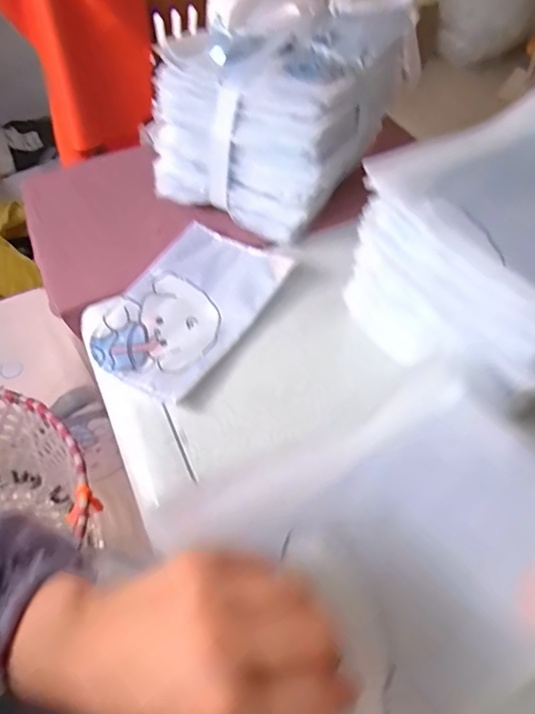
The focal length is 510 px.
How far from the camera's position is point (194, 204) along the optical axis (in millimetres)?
619

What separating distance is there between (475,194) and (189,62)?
320 mm

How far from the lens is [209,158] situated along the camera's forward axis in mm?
571

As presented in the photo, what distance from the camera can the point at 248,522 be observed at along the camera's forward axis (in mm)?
296

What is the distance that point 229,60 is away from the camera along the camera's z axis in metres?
0.534

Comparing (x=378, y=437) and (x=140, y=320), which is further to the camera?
(x=140, y=320)

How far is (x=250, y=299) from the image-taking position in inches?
21.16

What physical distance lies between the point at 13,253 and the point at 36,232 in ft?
3.099

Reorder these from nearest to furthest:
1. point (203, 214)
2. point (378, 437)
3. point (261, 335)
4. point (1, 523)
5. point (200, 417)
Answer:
point (1, 523) → point (378, 437) → point (200, 417) → point (261, 335) → point (203, 214)

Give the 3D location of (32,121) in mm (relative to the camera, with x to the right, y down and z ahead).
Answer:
(-897, -891, 1993)

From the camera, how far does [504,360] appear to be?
0.369 m

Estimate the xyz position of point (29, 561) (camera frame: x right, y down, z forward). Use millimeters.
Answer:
(-130, 112, 265)

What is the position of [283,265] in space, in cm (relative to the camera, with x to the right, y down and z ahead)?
(1.6, -9.5, 55.3)

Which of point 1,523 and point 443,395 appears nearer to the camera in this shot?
point 1,523

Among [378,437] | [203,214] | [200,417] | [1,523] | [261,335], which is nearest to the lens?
[1,523]

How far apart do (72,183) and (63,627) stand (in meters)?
0.595

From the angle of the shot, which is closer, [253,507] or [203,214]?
[253,507]

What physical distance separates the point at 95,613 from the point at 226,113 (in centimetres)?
46.9

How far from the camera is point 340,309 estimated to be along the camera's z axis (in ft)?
1.767

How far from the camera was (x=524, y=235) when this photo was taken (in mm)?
378

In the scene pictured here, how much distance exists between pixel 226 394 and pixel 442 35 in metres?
2.565

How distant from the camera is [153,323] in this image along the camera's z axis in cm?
52.2

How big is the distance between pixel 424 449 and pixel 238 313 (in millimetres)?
261
